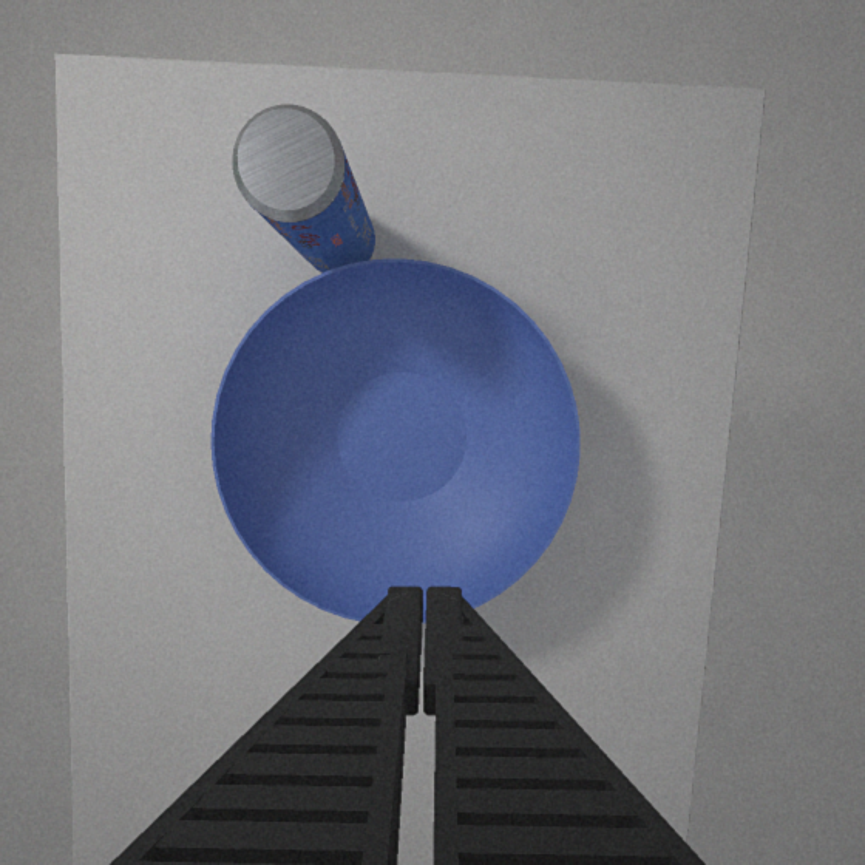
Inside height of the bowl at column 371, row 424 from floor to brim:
6.4 centimeters
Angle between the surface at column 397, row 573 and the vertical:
48°
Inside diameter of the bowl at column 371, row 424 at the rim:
22.5 centimeters
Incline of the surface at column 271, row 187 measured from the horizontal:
0°
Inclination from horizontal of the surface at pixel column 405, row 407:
0°
